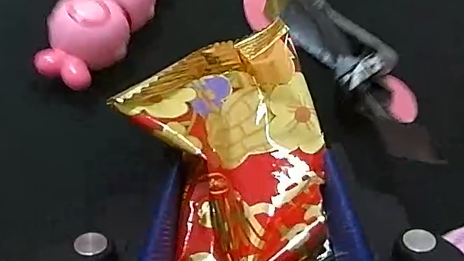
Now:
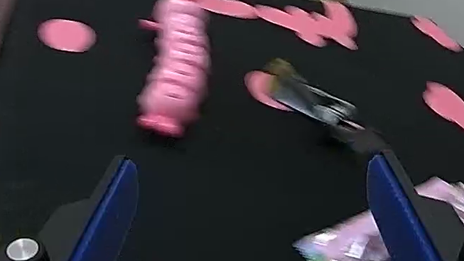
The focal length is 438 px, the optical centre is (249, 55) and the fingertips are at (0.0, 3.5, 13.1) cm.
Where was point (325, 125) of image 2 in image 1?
[348, 87]
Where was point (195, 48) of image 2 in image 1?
out of view
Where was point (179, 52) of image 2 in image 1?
out of view
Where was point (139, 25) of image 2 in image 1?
out of view
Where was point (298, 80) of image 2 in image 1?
[318, 4]
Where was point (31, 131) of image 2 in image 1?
out of view
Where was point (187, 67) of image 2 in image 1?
out of view
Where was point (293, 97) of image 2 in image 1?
[306, 30]
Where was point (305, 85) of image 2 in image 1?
[327, 13]
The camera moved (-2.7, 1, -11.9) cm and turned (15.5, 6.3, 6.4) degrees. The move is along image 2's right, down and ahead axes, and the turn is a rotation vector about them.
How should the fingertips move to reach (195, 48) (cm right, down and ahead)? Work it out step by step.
In image 1: out of view, so can't triangulate
Depth ≈ 30.4 cm
Right of the camera = (x - centre x) × depth / focal length = (195 - 249) × 30.4 / 438 = -3.7 cm
Down from the camera = (y - centre y) × depth / focal length = (48 - 55) × 30.4 / 438 = -0.5 cm
Offset = (right, down, depth) - fingertips = (-3.7, -0.5, 30.4) - (0.0, 3.5, 13.1) = (-3.7, -4.0, 17.3) cm
Is that point where the fingertips would close? no
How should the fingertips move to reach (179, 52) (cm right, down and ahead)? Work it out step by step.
In image 1: out of view, so can't triangulate
Depth ≈ 29.9 cm
Right of the camera = (x - centre x) × depth / focal length = (179 - 249) × 29.9 / 438 = -4.8 cm
Down from the camera = (y - centre y) × depth / focal length = (52 - 55) × 29.9 / 438 = -0.2 cm
Offset = (right, down, depth) - fingertips = (-4.8, -0.2, 29.9) - (0.0, 3.5, 13.1) = (-4.8, -3.7, 16.8) cm
Is that point where the fingertips would close? no
